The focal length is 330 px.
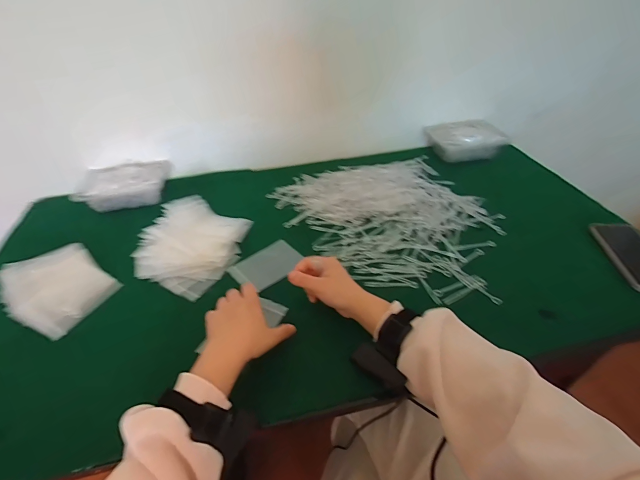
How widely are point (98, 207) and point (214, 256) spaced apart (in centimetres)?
32.1

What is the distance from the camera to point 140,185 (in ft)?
2.32

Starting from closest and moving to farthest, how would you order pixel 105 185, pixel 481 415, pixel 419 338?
pixel 481 415 < pixel 419 338 < pixel 105 185

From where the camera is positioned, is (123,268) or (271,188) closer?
(123,268)

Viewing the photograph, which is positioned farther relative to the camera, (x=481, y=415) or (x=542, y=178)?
(x=542, y=178)

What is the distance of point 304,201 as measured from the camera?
28.39 inches

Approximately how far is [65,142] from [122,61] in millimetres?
238

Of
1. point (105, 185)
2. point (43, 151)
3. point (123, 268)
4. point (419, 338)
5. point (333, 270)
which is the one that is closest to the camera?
point (419, 338)

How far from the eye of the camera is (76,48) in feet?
2.46

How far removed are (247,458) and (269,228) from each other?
736mm

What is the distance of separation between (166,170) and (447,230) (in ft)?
2.06

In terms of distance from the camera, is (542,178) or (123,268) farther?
(542,178)

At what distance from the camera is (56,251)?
23.43 inches

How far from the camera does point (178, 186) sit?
0.73 meters

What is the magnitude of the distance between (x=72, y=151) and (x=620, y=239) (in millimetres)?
1172

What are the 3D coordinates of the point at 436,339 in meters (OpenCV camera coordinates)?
(0.134, 0.115, 0.382)

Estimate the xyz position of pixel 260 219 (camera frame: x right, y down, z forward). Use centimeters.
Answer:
(-12.4, -4.4, 69.0)

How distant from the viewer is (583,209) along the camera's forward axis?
69.1 cm

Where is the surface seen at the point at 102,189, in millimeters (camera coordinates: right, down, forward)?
(-444, -104, 675)

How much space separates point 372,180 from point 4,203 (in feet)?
2.90

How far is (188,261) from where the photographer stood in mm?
582

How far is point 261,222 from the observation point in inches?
26.81

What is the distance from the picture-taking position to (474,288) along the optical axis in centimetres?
53.8
